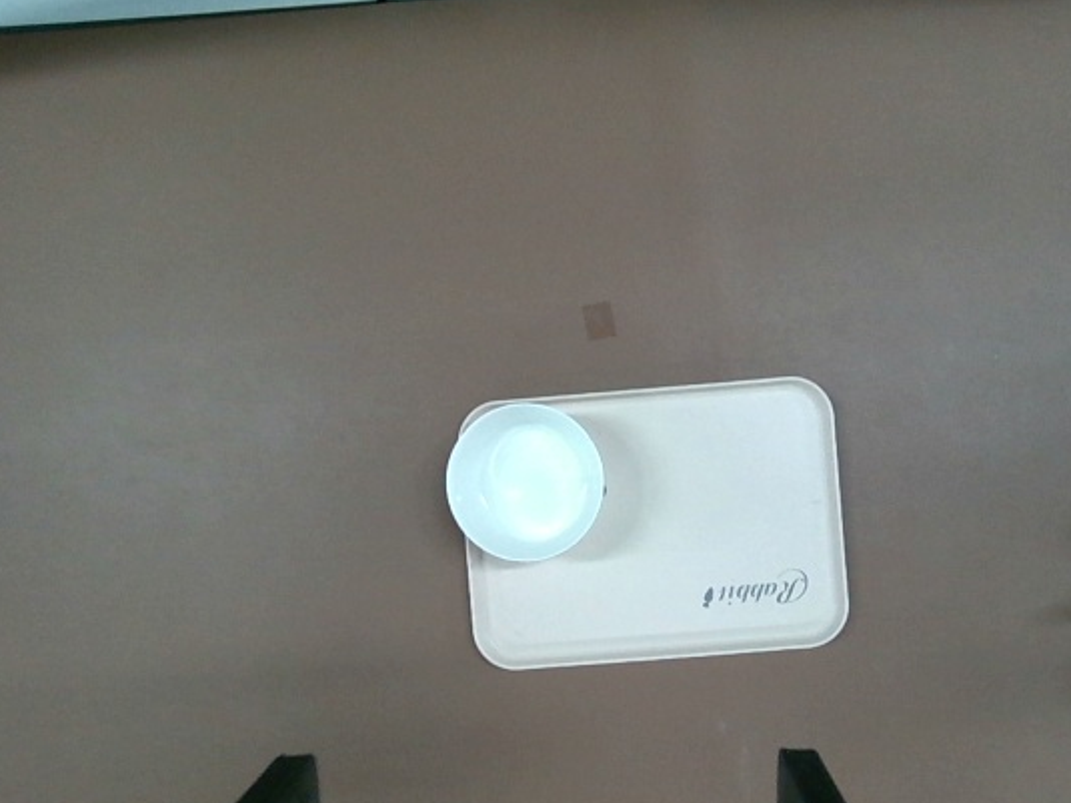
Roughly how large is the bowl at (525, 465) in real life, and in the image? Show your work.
Physical span: about 12.3 cm
Edges: (525, 403), (525, 561)
Span in pixels = 561 - 403 = 158 px
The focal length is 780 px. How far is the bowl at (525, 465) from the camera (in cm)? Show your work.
Depth = focal length * physical span / span in pixels = 780 * 12.3 / 158 = 60.7 cm
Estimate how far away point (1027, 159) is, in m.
0.632
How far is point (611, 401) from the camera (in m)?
0.638
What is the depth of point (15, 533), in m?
0.651
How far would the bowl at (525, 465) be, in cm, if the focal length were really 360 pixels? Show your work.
Depth = focal length * physical span / span in pixels = 360 * 12.3 / 158 = 28.0 cm
